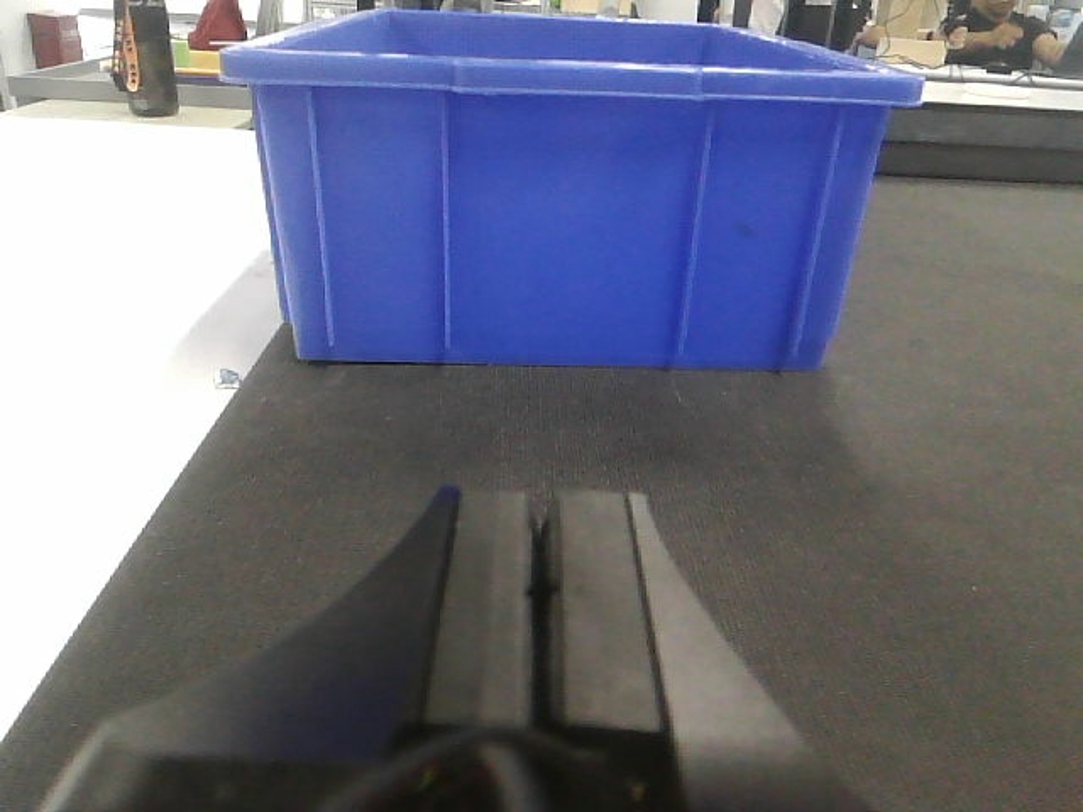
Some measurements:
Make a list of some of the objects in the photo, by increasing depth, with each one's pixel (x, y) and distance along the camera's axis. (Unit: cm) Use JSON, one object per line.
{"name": "blue plastic bin", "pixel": [442, 186], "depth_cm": 43.8}
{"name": "black bottle", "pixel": [151, 87], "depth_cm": 126.3}

